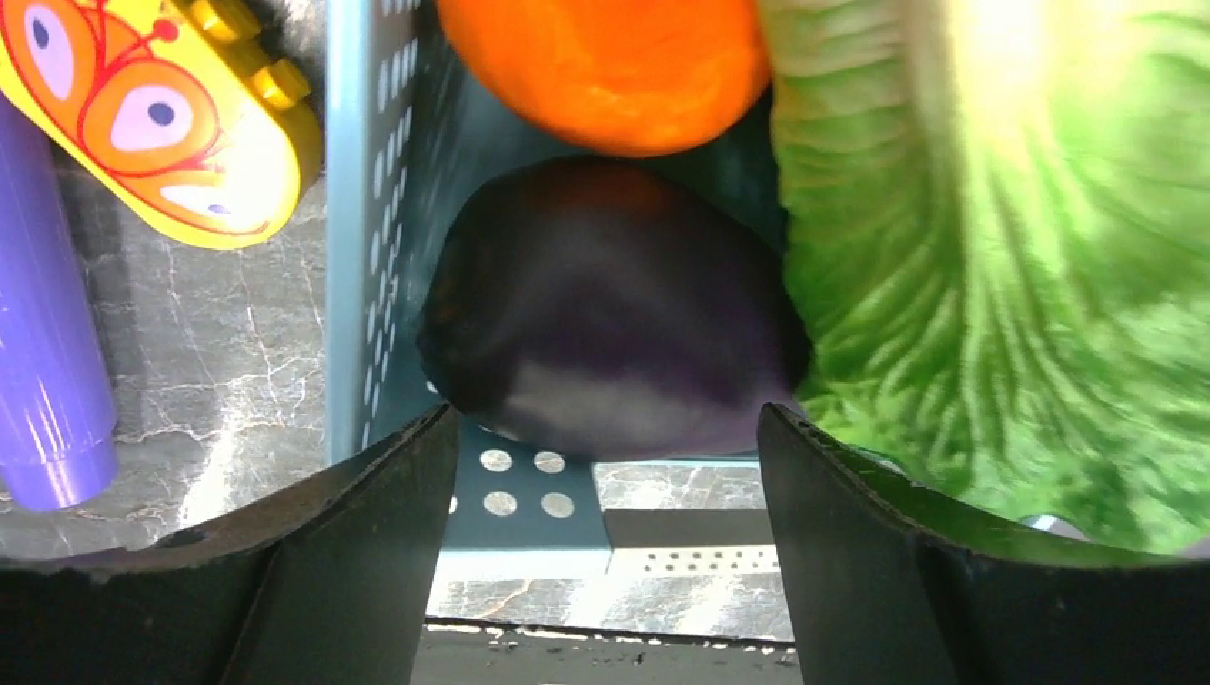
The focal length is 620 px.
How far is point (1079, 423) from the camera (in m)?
0.110
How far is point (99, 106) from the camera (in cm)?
12.5
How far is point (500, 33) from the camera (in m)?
0.112
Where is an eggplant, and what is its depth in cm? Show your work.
Location: (611, 338)
Opposite edges: (439, 258), (803, 375)
Apparent size = √((803 − 439)² + (375 − 258)²) = 382 px
True size ≈ 9.1 cm
Distance from the camera = focal length × true size / apparent size = 620 × 9.1 / 382 = 14.8 cm
